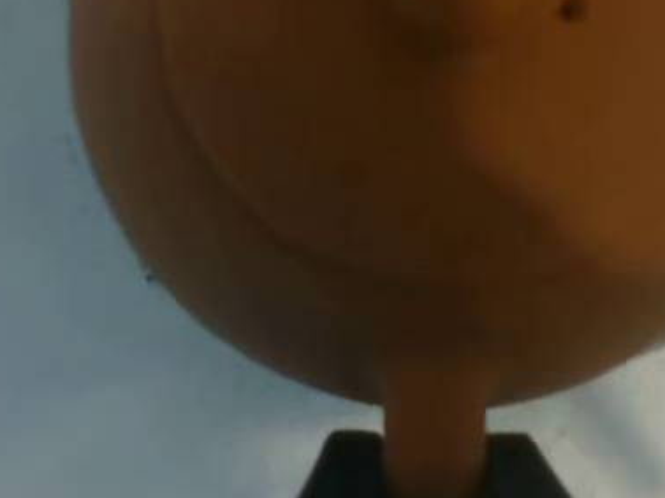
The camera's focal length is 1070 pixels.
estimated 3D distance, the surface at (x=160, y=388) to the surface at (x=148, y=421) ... 6 millimeters
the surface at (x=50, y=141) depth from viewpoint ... 165 millimeters
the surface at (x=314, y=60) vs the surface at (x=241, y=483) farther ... the surface at (x=241, y=483)
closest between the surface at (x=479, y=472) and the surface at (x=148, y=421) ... the surface at (x=479, y=472)
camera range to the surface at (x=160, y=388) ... 167 millimeters
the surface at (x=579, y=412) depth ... 163 millimeters
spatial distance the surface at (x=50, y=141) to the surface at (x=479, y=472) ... 92 millimeters
